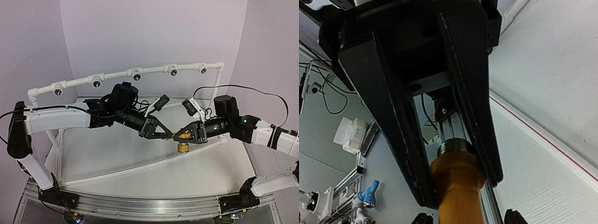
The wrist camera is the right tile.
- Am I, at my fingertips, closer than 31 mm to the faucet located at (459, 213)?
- yep
